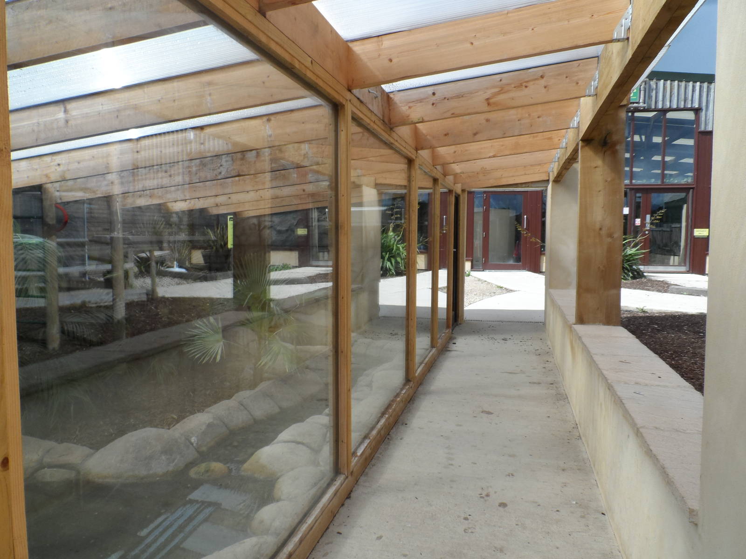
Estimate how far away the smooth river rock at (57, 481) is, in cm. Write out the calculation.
Edge pixels: (32, 477), (77, 479)
Actual span ≈ 25.6 cm
Span in the image = √((77 - 32)² + (479 - 477)²) = 45 px
Focal length ≈ 520 px
Distance = focal length · actual span / span in the image = 520 · 25.6 / 45 = 295.8 cm
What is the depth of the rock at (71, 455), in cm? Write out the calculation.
Edge pixels: (45, 454), (91, 455)
Actual span ≈ 27.4 cm
Span in the image = √((91 - 45)² + (455 - 454)²) = 46 px
Distance = focal length · actual span / span in the image = 520 · 27.4 / 46 = 309.7 cm
